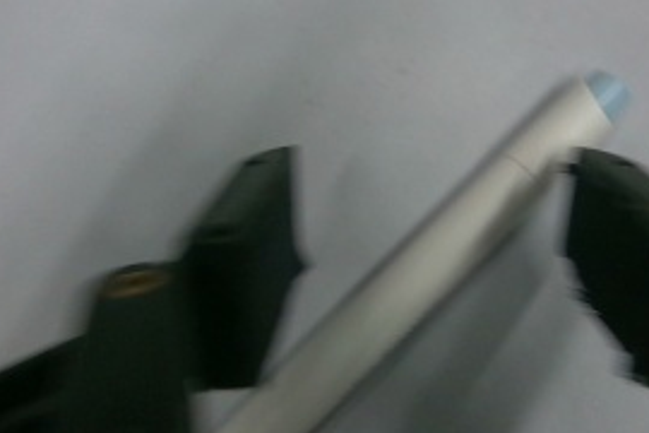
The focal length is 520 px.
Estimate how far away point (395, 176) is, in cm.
12.0
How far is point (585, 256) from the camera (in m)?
0.086
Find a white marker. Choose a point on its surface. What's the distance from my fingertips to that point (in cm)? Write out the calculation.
Where the fingertips would meet: at (429, 204), depth ≈ 11.4 cm
White marker: at (453, 241), depth ≈ 10.8 cm
Forward = object depth − fingertip depth = 10.8 − 11.4 = -0.6 cm
Right of the fingertips ≈ 0.4 cm
Down from the fingertips ≈ 0.7 cm
Distance = √(forward² + right² + down²) = √((-0.6)² + 0.4² + 0.7²) = 1.0 cm
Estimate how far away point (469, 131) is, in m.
0.120
